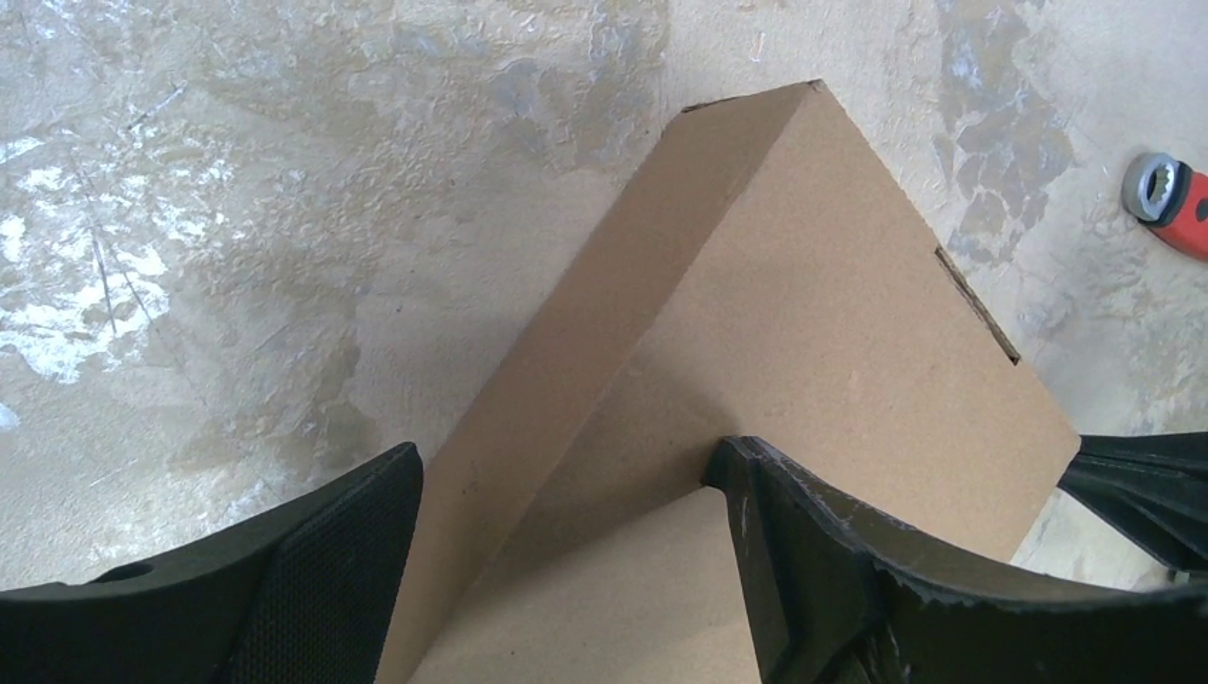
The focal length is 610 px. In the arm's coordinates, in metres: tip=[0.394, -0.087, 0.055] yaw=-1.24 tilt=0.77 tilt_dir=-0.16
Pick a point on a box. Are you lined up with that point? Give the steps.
Box: at (761, 309)
Going straight down, the gripper lands at: (580, 447)
Offset right in the image ≈ 0.038 m
Offset up in the image ≈ 0.034 m
Image right, in the arm's axes = (cos(yaw), sin(yaw)) = (cos(-1.24), sin(-1.24)) = (0.325, -0.946)
Image up, in the arm's axes = (-sin(yaw), cos(yaw)) = (0.946, 0.325)
Move = offset right × image right + offset up × image up = 0.038 × (0.325, -0.946) + 0.034 × (0.946, 0.325) = (0.045, -0.025) m
New position = tip + move = (0.394, -0.087) + (0.045, -0.025) = (0.439, -0.112) m
Distance to move = √(0.045² + (-0.025)²) = 0.051 m
Lined up (within 0.02 m)? 0.051 ≥ 0.02, so no
